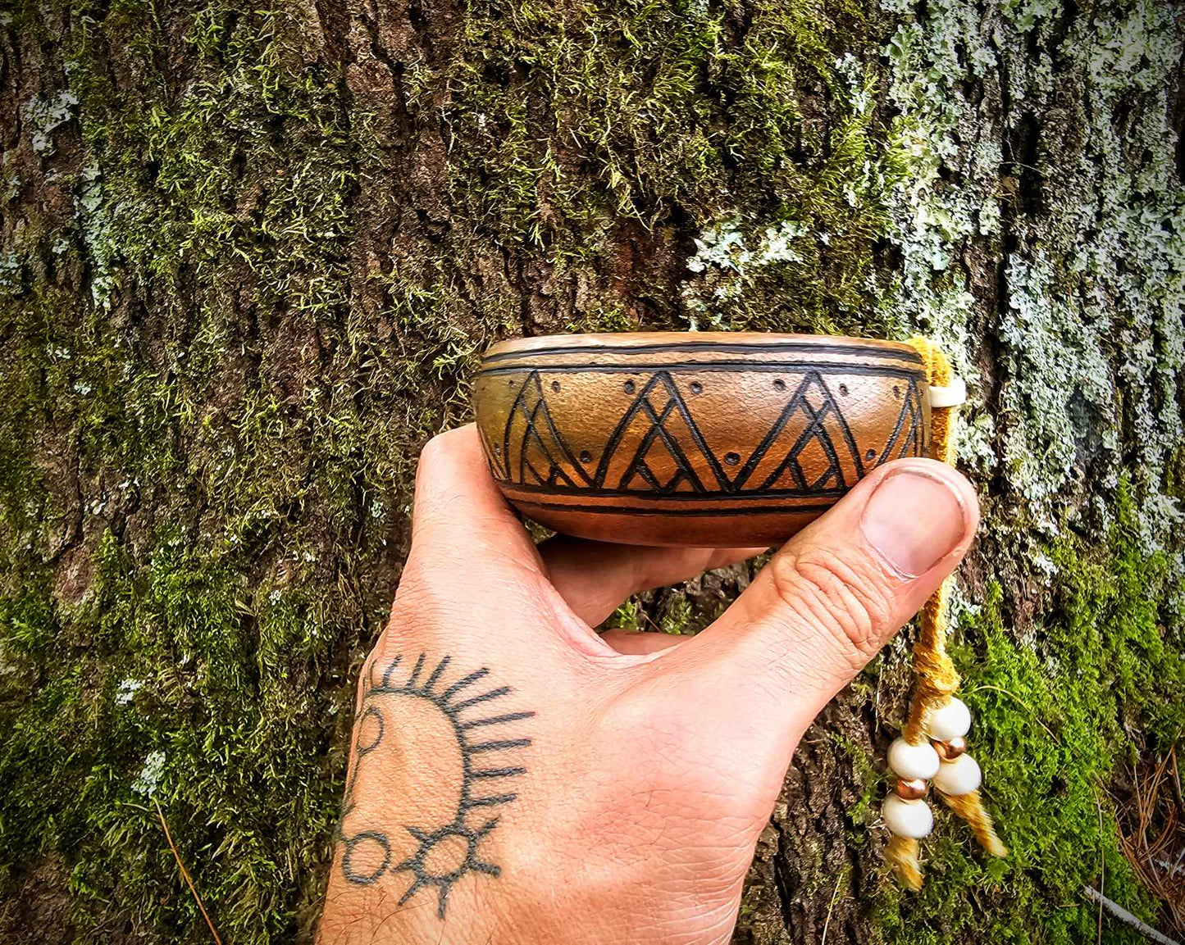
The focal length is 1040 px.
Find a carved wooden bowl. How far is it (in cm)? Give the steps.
Position in the image: (694, 431)
Edges: (484, 438), (928, 420)
Size in pixels = sqrt((928 - 484)^2 + (438 - 420)^2) = 444 px
True size: about 8.4 cm
Distance from the camera = focal length * true size / size in pixels = 1040 * 8.4 / 444 = 19.7 cm
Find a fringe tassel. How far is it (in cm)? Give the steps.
Position in the image: (932, 650)
Edges: (918, 887), (932, 343)
Size in pixels = sqrt((932 - 918)^2 + (887 - 343)^2) = 544 px
True size: about 13.0 cm
Distance from the camera = focal length * true size / size in pixels = 1040 * 13.0 / 544 = 24.9 cm
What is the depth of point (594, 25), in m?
0.268
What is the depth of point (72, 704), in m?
0.280
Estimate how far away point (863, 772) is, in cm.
27.2
